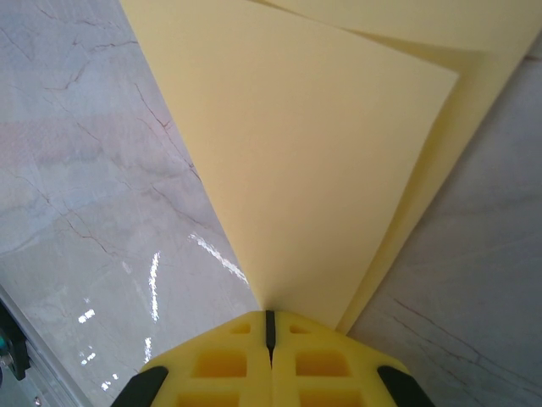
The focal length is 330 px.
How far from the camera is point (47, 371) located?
285mm

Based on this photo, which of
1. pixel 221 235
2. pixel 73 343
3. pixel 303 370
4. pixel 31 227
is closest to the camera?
pixel 303 370

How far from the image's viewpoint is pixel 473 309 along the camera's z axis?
61 millimetres

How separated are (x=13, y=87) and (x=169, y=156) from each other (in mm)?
107

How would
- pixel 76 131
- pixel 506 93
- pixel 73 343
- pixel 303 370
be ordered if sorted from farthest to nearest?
pixel 73 343, pixel 76 131, pixel 303 370, pixel 506 93

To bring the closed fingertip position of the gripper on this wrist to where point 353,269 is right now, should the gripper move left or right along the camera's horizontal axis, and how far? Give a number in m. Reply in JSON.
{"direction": "right", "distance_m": 0.017}

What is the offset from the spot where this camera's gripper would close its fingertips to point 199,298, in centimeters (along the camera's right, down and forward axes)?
(-2.4, -0.3, 2.0)

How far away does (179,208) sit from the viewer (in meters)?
0.104

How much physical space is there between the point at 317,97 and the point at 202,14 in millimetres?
35

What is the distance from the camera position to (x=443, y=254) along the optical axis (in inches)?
2.41

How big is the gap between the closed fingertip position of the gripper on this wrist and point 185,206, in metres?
0.044

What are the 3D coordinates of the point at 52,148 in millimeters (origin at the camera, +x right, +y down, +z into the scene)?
(-95, -25, 146)

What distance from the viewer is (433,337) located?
6.7 centimetres

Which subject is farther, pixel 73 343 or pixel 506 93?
pixel 73 343

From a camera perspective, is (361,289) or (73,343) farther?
(73,343)

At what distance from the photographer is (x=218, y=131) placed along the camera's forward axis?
0.084 m

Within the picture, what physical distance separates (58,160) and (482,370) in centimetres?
16.5

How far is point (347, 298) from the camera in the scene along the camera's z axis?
7.5 cm

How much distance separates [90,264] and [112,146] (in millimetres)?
72

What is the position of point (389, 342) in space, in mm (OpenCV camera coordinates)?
(27, 31, 74)

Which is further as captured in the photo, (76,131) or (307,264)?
(76,131)

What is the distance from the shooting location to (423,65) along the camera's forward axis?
0.053m

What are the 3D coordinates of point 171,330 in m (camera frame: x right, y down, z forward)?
(-0.038, 0.050, 0.131)

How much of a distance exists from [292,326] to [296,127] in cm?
4.6

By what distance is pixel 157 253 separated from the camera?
4.72 inches

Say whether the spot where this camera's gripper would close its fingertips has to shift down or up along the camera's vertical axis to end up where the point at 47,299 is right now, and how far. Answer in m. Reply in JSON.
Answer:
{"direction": "down", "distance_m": 0.028}
